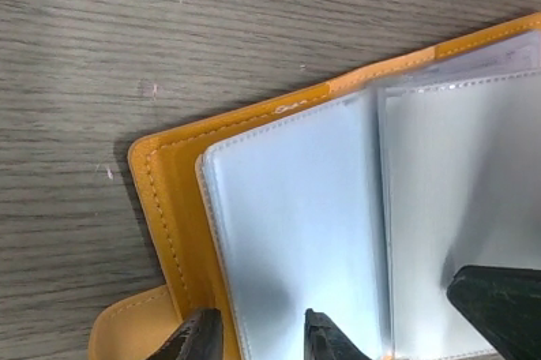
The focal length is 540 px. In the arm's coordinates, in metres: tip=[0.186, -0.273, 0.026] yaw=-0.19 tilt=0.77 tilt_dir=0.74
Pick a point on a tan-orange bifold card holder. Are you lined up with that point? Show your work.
Tan-orange bifold card holder: pixel (136, 325)
Spot straight below the gripper: (258, 324)
Gap right in the image ≈ -0.031 m
Gap up in the image ≈ 0.002 m
Image right, in the arm's axes = (cos(yaw), sin(yaw)) = (cos(-0.19), sin(-0.19)) = (0.982, -0.189)
Image up, in the arm's axes = (-sin(yaw), cos(yaw)) = (0.189, 0.982)
Move = gap right × image right + gap up × image up = -0.031 × (0.982, -0.189) + 0.002 × (0.189, 0.982) = (-0.030, 0.008) m
Target = tip + move = (0.186, -0.273) + (-0.030, 0.008) = (0.156, -0.265) m
Length of the move = √((-0.030)² + 0.008²) = 0.031 m
Lined up (within 0.02 m)? 0.031 ≥ 0.02, so no
